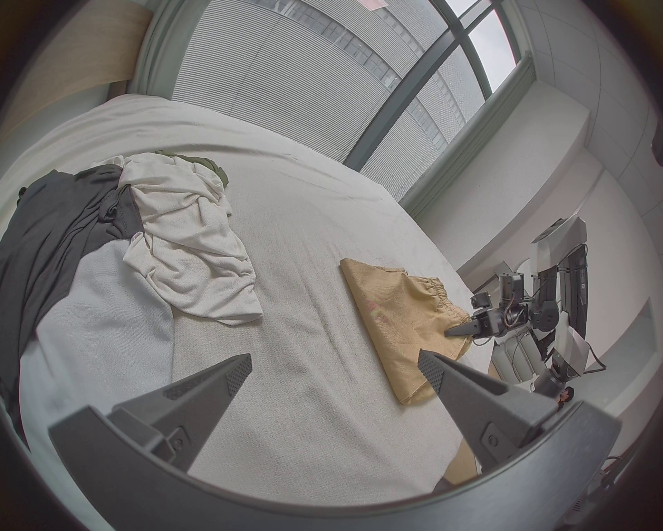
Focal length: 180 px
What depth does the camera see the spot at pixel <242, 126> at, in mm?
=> 625
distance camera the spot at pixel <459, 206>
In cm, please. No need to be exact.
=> 160
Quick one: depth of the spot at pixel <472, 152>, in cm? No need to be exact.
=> 135
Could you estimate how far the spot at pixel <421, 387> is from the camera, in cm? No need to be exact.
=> 21
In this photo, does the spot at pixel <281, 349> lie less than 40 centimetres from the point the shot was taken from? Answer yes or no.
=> Yes.
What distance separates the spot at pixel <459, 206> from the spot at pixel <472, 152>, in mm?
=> 605
